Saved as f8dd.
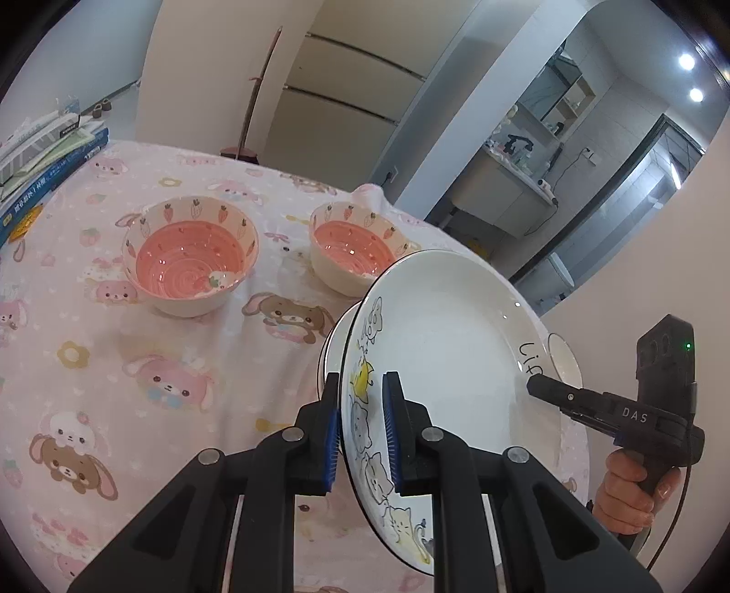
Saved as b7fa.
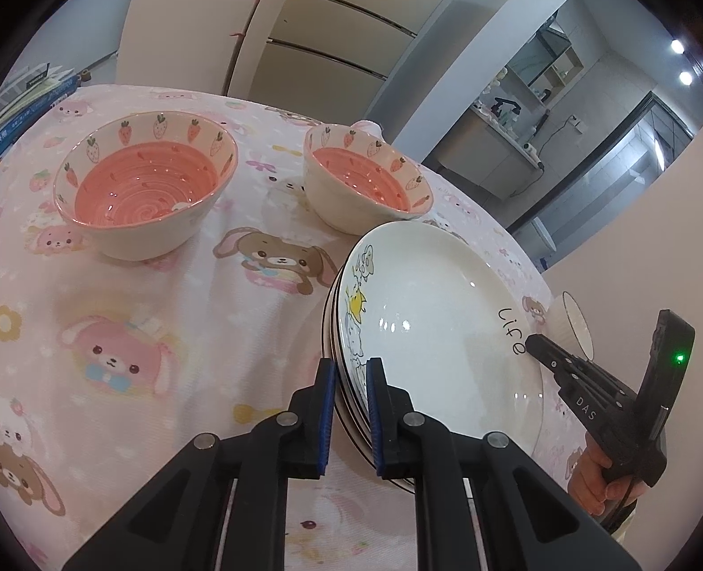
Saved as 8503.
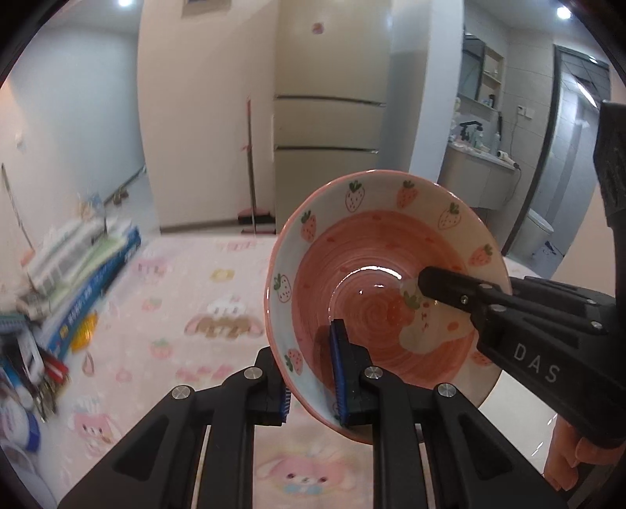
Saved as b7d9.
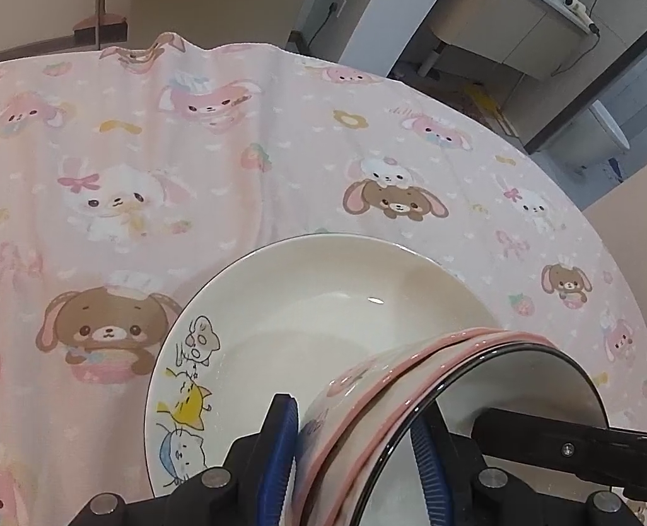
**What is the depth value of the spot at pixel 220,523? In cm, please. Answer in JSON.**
{"value_cm": 6.3}

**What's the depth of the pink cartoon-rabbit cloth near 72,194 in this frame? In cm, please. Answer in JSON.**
{"value_cm": 21.1}

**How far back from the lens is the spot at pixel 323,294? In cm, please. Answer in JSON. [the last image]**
{"value_cm": 20.3}

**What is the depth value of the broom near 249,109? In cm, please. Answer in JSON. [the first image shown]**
{"value_cm": 100.9}

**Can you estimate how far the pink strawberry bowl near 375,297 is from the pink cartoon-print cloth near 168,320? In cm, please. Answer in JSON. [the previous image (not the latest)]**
{"value_cm": 25.2}

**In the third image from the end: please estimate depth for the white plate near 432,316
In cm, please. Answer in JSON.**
{"value_cm": 20.9}

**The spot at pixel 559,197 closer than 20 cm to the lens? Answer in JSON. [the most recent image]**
{"value": false}

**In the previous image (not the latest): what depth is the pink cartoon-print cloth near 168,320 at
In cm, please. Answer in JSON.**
{"value_cm": 25.8}

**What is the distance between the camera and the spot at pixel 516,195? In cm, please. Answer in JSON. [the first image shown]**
{"value_cm": 147.8}

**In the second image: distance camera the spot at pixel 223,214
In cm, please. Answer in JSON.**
{"value_cm": 18.5}

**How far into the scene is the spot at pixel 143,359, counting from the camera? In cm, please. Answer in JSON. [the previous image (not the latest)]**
{"value_cm": 21.1}

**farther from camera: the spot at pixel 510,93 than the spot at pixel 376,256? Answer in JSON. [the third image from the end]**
{"value": true}

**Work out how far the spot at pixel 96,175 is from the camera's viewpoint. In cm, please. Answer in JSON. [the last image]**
{"value_cm": 22.3}

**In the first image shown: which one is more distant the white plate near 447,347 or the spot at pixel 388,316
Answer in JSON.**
{"value": "white plate near 447,347"}

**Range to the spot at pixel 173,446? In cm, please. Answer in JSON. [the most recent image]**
{"value_cm": 13.6}

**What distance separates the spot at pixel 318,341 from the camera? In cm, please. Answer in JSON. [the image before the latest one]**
{"value_cm": 12.0}

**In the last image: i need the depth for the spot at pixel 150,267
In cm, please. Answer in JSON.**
{"value_cm": 20.7}

